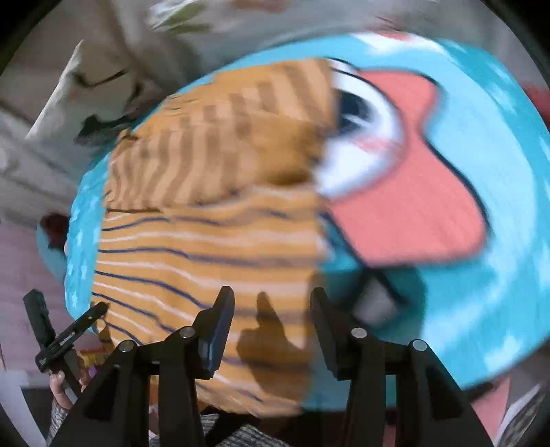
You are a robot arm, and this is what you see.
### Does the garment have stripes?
Yes, it has dark stripes.

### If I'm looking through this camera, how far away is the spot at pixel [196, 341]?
It's 73 millimetres away.

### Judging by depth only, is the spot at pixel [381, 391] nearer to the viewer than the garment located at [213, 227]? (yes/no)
yes

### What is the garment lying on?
A colourful patterned cloth

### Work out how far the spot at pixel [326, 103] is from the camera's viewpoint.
The spot at pixel [326, 103] sits about 204 millimetres away.

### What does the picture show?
A gripper's dark fingers are over a yellow garment with dark stripes, partly folded, on a brightly coloured patterned cloth.

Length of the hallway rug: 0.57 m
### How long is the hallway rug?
The hallway rug is 0.57 m long.

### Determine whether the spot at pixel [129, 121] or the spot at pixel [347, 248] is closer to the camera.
It looks like the spot at pixel [347, 248] is nearer.

